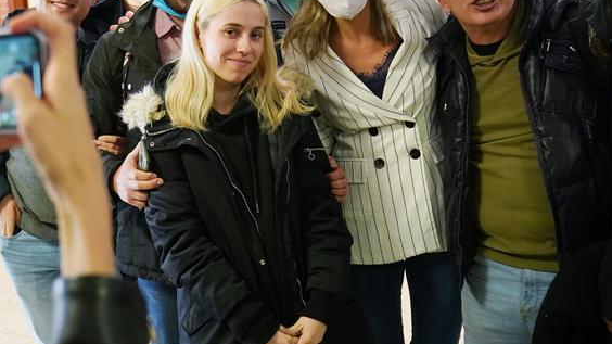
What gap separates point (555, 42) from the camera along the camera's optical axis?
6.93ft

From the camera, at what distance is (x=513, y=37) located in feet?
7.26

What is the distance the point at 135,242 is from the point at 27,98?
65.3 inches

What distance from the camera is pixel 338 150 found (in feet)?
7.80

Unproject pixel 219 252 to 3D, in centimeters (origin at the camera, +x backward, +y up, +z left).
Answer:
(-207, -20, 21)

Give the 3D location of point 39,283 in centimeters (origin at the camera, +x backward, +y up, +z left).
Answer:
(-279, -38, 90)

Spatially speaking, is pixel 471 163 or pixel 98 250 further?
pixel 471 163

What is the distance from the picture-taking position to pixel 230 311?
6.63 feet

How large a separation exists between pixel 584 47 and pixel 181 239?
1.08 m

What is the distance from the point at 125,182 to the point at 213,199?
277 mm

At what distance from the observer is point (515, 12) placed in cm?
226

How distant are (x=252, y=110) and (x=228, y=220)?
298mm

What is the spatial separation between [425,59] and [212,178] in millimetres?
691

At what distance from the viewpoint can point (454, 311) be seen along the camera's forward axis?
2408 millimetres

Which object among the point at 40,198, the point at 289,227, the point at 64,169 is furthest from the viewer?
the point at 40,198

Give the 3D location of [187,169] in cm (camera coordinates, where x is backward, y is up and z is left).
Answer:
(-212, 1, 30)

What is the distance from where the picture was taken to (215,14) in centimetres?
218

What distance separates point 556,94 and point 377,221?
57 cm

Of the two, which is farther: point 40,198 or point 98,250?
point 40,198

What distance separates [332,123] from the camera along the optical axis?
2345mm

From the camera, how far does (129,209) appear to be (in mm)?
2348

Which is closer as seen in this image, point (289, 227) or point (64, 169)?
point (64, 169)

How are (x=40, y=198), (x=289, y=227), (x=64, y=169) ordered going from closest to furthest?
(x=64, y=169)
(x=289, y=227)
(x=40, y=198)
